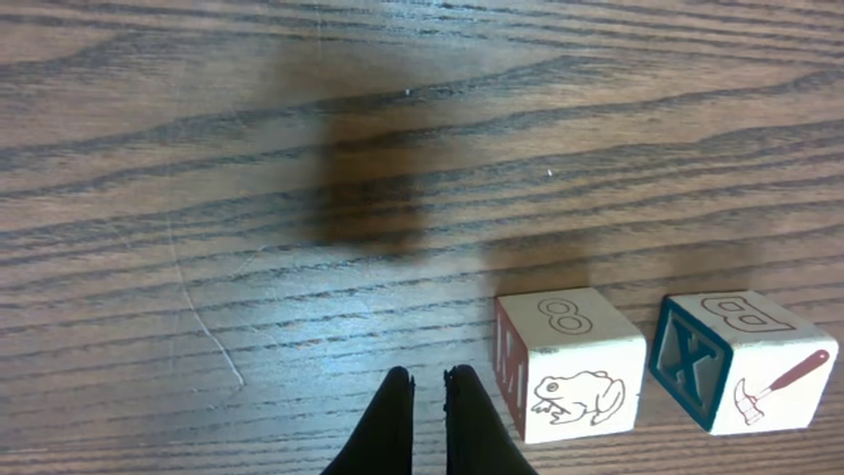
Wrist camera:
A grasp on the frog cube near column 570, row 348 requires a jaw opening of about 4.0 cm.
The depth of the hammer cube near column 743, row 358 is 11.0 cm.
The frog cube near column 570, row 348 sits 10.4 cm from the camera.
